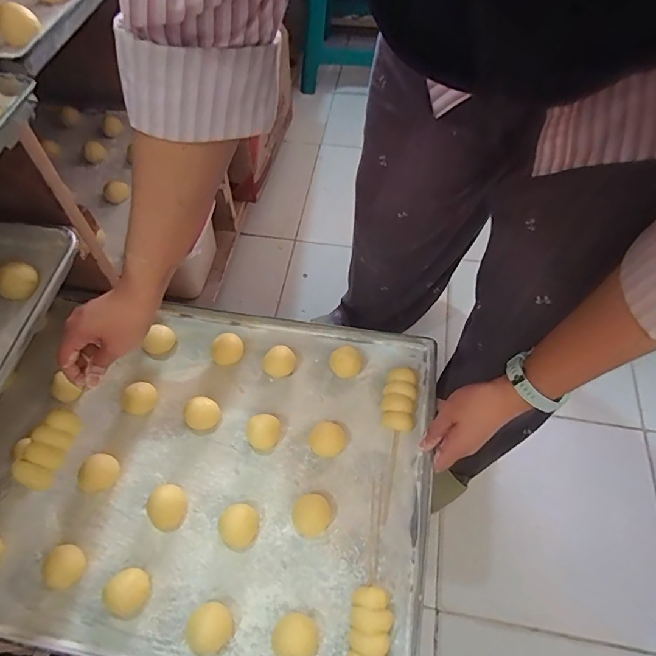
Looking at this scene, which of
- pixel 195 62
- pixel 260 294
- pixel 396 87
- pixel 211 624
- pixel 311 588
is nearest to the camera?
pixel 195 62

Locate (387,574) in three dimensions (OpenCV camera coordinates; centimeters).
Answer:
(6.0, 25.3, 41.5)

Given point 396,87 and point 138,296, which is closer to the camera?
point 138,296

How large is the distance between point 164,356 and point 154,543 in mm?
234

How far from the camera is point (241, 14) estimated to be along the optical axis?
0.302 m

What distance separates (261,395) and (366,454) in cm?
14.9

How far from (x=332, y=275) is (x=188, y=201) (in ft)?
2.361

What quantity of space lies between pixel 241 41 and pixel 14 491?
1.654ft

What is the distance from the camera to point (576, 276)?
439 millimetres

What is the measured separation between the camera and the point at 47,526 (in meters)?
0.433

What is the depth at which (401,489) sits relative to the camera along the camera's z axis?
0.468m

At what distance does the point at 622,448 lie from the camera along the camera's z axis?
2.930ft

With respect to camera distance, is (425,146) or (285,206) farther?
(285,206)

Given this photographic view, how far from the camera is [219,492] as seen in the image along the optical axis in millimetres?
461

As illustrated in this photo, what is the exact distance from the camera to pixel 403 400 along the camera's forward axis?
1.657 ft

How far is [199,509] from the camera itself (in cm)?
45.2

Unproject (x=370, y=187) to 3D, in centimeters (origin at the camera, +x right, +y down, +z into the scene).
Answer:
(5.2, -17.3, 57.4)

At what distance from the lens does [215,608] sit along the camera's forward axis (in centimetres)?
37.8

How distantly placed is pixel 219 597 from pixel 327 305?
0.734 meters

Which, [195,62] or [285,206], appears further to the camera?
[285,206]

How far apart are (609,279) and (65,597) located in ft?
1.956

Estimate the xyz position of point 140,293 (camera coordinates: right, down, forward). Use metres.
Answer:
(-0.177, -0.031, 0.402)

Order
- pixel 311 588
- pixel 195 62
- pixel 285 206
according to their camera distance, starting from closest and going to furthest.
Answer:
pixel 195 62
pixel 311 588
pixel 285 206
